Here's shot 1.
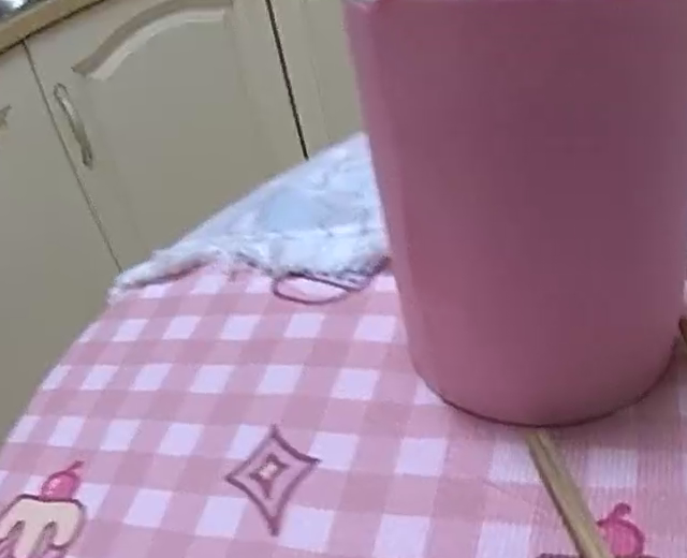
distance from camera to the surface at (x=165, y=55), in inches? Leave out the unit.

39.7

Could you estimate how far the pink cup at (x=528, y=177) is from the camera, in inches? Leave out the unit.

4.8

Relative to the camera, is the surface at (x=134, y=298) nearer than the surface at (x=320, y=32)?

Yes.

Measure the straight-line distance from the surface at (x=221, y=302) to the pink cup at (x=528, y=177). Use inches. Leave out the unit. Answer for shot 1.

5.6

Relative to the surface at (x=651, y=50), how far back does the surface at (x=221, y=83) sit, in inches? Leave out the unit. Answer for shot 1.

39.5

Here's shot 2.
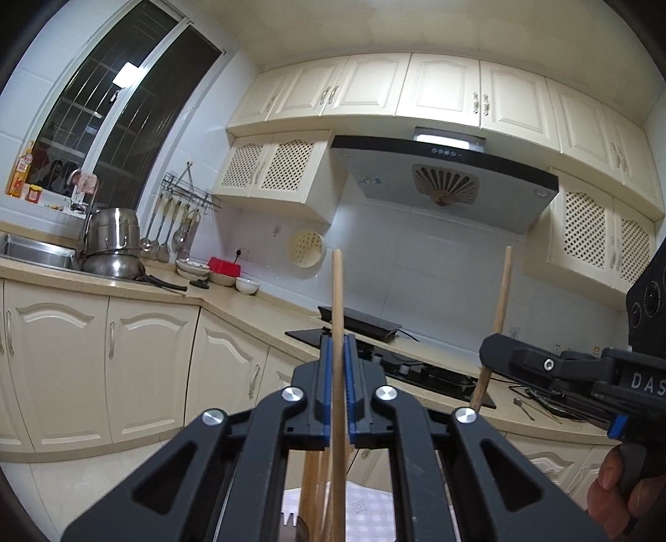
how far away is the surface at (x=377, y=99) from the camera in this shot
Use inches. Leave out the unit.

37.7

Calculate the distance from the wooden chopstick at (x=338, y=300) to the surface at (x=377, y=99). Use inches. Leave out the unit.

46.5

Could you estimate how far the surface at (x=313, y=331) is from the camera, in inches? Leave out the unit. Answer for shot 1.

8.3

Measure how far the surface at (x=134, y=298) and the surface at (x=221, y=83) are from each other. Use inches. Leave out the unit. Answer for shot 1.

36.6

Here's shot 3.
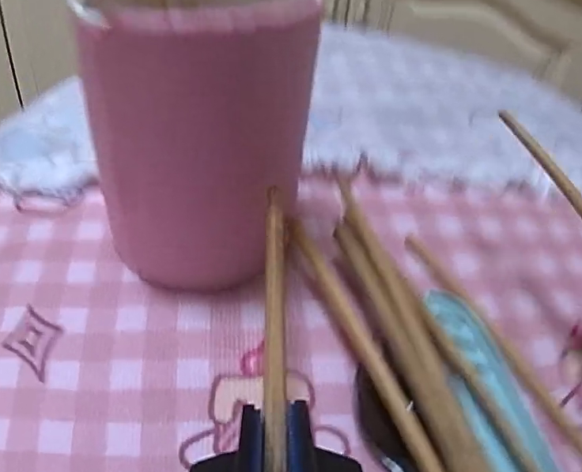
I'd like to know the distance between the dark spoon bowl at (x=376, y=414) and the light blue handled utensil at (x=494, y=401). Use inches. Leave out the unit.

1.8

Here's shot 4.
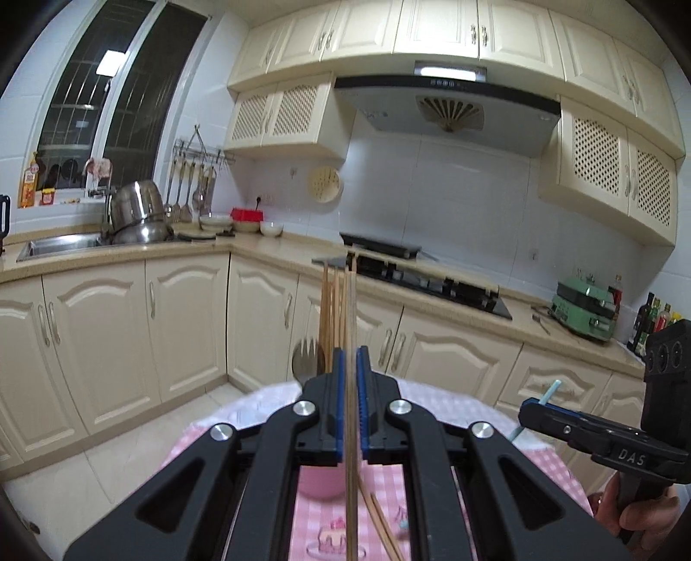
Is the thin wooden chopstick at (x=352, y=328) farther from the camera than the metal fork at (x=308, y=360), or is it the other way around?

metal fork

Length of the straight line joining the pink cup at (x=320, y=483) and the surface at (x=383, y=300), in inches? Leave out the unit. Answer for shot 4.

26.4

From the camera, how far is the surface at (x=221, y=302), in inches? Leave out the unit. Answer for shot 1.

9.3

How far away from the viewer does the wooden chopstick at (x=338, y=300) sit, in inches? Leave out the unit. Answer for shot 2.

5.6

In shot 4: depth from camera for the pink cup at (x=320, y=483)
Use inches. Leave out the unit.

8.2

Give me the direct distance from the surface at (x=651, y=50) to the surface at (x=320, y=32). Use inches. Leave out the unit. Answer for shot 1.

41.1

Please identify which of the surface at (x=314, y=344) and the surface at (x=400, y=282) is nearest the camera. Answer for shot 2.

surface at (x=314, y=344)

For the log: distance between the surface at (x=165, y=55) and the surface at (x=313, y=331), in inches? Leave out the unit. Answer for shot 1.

36.7

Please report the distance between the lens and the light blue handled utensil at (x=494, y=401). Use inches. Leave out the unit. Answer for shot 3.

6.2

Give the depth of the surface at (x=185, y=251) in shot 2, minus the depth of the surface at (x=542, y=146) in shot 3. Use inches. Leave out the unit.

43.1

